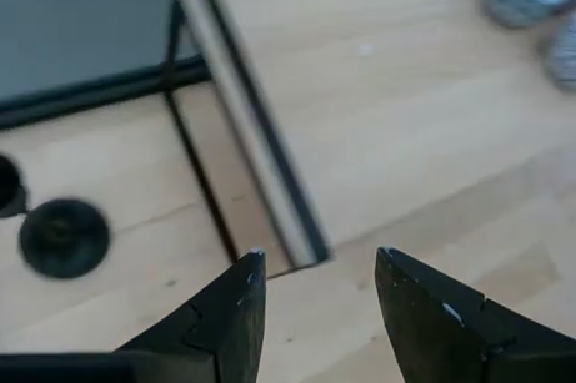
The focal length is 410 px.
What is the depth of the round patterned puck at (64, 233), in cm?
34.2
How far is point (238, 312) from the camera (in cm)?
7.1
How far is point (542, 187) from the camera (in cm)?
50.5
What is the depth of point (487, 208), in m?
0.471
